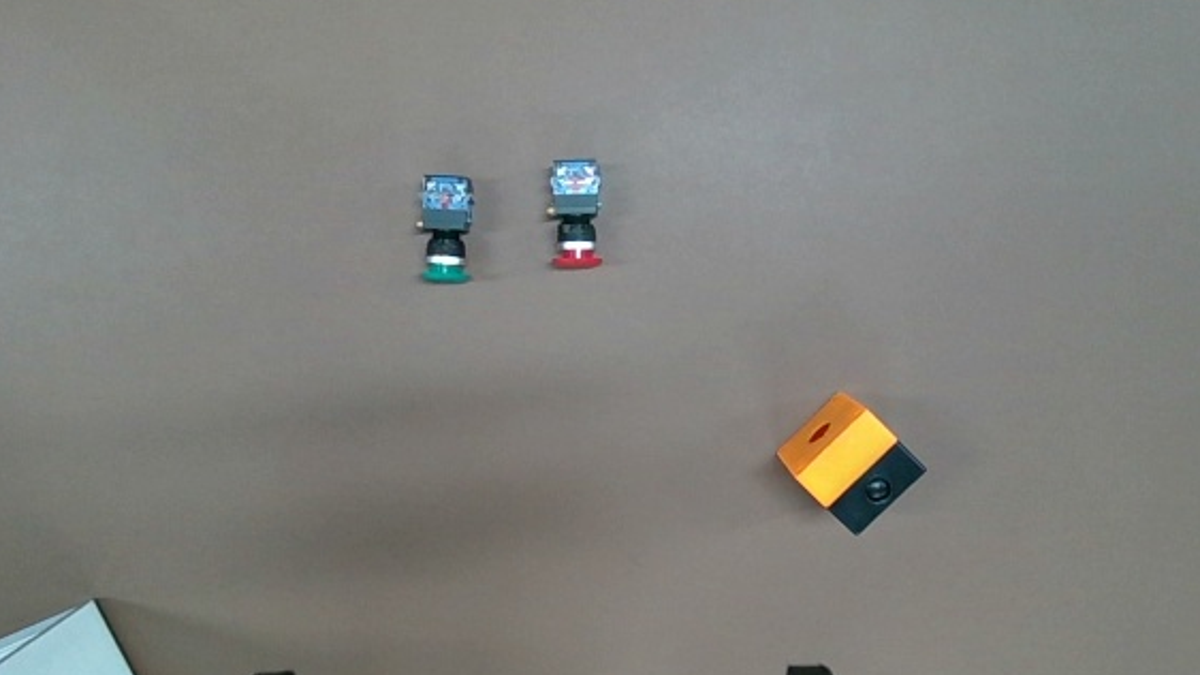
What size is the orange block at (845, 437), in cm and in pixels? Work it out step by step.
Physical span ≈ 7.2 cm
Edge pixels: (799, 482), (872, 413)
Apparent span = sqrt((872 - 799)^2 + (482 - 413)^2) = 100 px
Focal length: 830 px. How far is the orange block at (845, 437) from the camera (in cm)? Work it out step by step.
Distance = focal length * physical span / apparent span = 830 * 7.2 / 100 = 59.8 cm
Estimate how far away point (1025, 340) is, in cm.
65.5
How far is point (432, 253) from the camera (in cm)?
63.5
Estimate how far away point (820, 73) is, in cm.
62.3
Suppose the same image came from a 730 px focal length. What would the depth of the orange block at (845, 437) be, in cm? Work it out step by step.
Distance = focal length * physical span / apparent span = 730 * 7.2 / 100 = 52.6 cm
